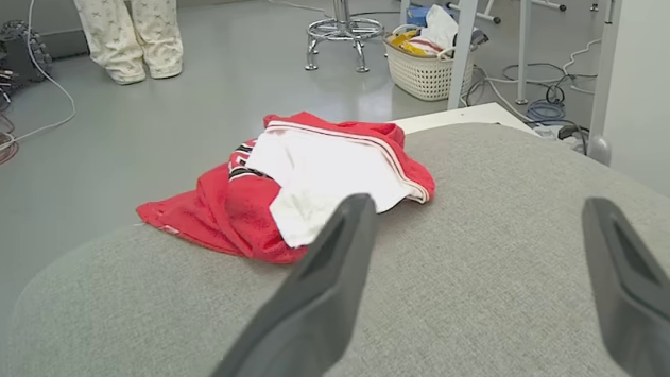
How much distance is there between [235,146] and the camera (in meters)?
1.46

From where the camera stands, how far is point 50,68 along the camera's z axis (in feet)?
6.64

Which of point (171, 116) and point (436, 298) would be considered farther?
point (171, 116)

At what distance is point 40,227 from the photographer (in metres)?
1.25

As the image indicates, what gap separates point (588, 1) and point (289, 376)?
2908mm

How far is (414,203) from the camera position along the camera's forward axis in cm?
44.8

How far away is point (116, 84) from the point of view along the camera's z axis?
2.01 meters

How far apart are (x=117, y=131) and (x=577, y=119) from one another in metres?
1.31

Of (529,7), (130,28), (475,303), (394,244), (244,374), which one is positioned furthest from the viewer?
(130,28)

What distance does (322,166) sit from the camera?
0.41m

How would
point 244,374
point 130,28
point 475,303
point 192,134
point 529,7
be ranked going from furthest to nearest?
point 130,28
point 192,134
point 529,7
point 475,303
point 244,374

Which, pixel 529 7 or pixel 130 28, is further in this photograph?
pixel 130 28

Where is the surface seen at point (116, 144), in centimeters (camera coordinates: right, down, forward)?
(-57.4, -12.1, 156.1)

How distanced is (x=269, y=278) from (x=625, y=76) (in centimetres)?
58.0

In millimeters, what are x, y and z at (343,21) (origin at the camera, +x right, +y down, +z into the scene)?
(30, -600, 1888)

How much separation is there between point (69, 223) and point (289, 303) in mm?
1284

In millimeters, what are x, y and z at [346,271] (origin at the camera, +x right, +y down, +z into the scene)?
(2, 14, 92)

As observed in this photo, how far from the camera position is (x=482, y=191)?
1.472 feet

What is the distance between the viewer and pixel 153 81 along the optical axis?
200.2 centimetres

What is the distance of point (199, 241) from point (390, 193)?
0.511 ft

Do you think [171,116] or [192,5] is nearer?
[171,116]

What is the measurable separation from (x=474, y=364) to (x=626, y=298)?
0.23 metres

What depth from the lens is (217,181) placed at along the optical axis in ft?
1.53
